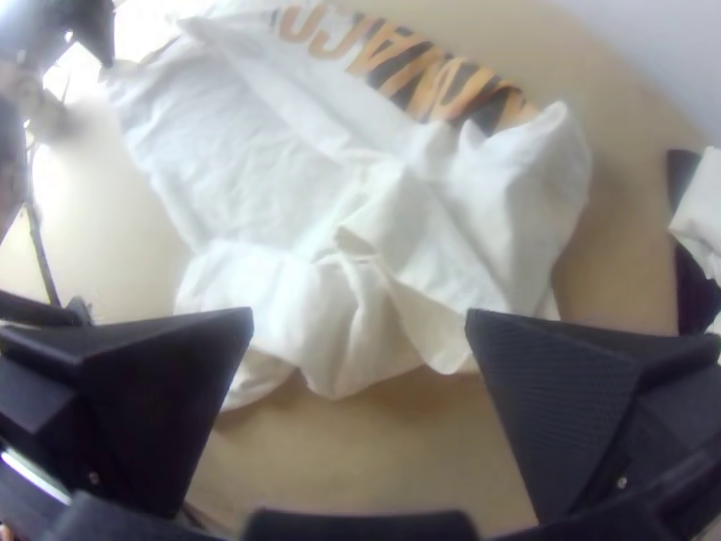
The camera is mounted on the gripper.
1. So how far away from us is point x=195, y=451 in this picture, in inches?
Estimated at 2.9 inches.
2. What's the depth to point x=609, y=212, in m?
0.266 metres or so.
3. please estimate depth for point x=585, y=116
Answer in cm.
It's about 29.2 centimetres away.
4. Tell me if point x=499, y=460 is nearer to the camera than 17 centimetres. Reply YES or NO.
NO
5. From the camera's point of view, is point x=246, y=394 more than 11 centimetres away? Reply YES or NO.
YES
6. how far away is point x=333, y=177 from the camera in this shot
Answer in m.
Point x=333, y=177 sits about 0.289 metres away.
